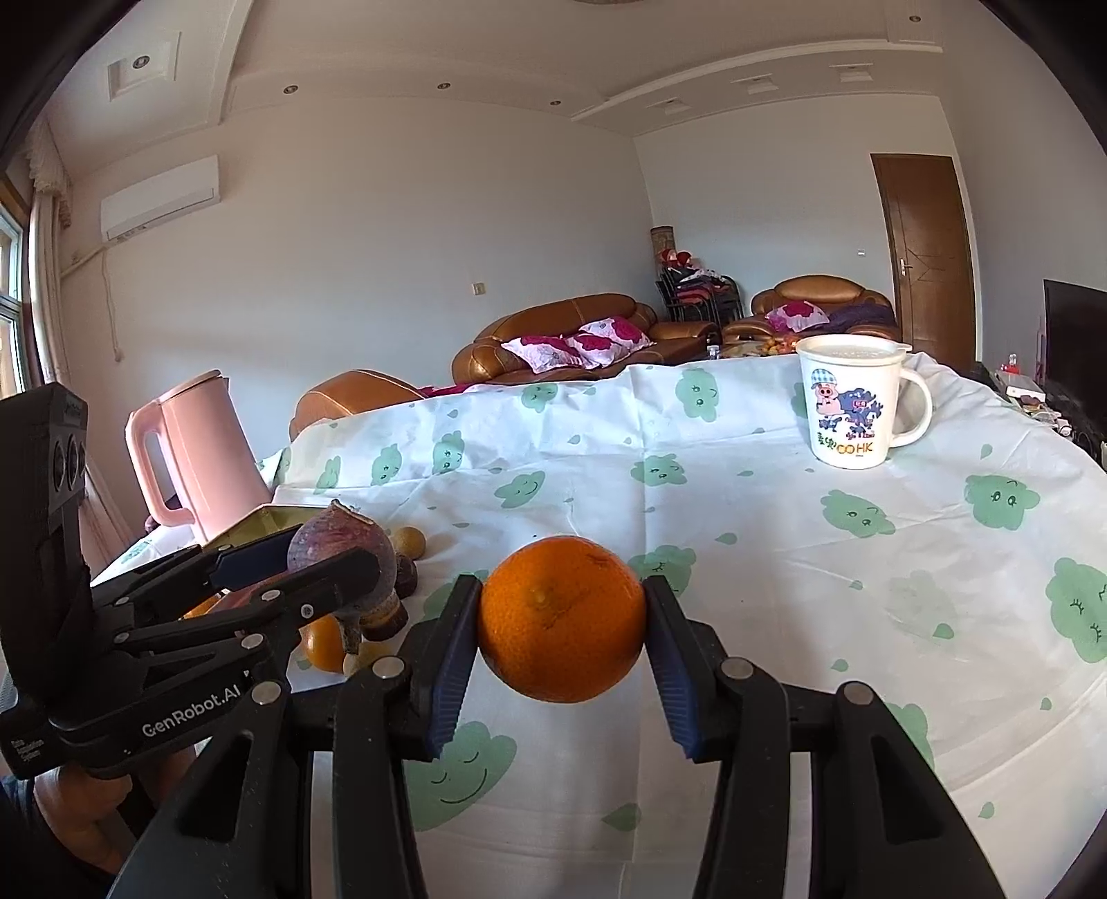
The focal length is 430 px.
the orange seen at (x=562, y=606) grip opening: 43mm
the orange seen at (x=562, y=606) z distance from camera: 97mm
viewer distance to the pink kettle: 417mm
